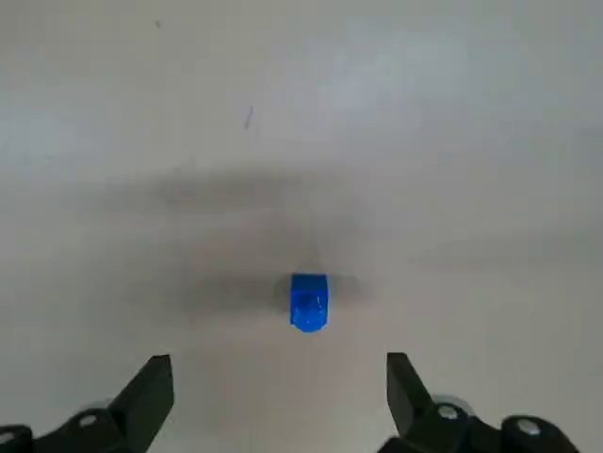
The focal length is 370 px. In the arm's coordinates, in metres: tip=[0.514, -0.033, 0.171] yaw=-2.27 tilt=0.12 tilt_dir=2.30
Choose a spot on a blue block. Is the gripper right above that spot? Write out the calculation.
Blue block: at (308, 287)
Going straight down, the gripper lands at: (296, 246)
Gap right in the image ≈ 0.011 m
Gap up in the image ≈ -0.027 m
Image right, in the arm's axes = (cos(yaw), sin(yaw)) = (cos(-2.27), sin(-2.27)) = (-0.644, -0.765)
Image up, in the arm's axes = (-sin(yaw), cos(yaw)) = (0.765, -0.644)
Move = gap right × image right + gap up × image up = 0.011 × (-0.644, -0.765) + (-0.027) × (0.765, -0.644) = (-0.028, 0.009) m
Goal = tip + move = (0.514, -0.033) + (-0.028, 0.009) = (0.486, -0.024) m
Distance to move = √((-0.028)² + 0.009²) = 0.029 m
Lined up (within 0.02 m)? 0.029 ≥ 0.02, so no
